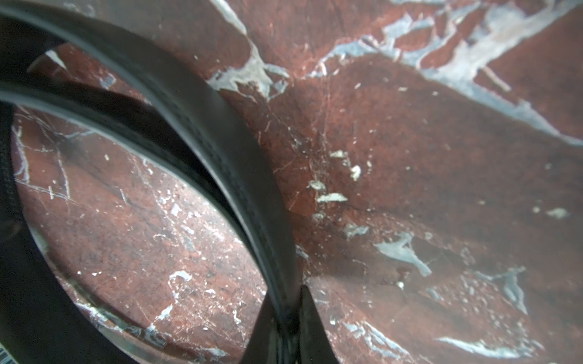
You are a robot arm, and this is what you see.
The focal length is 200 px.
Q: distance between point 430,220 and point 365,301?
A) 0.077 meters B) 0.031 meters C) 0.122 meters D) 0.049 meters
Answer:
D
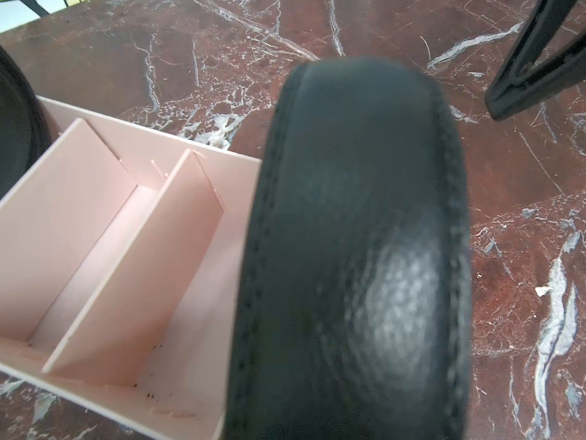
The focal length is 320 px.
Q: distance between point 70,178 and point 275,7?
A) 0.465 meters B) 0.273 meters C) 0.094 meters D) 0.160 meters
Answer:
B
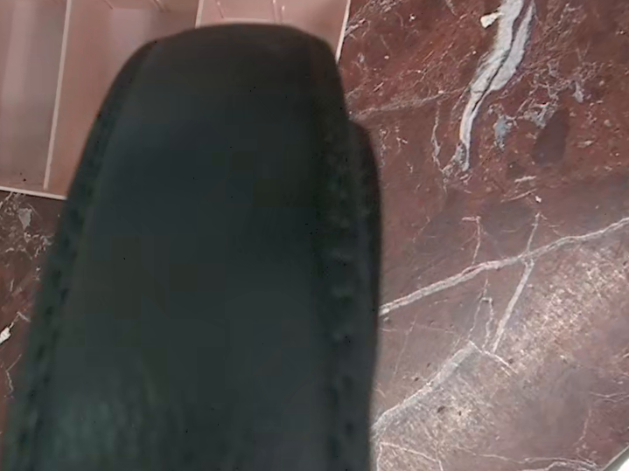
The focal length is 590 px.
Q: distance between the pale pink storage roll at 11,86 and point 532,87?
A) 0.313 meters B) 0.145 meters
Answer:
A
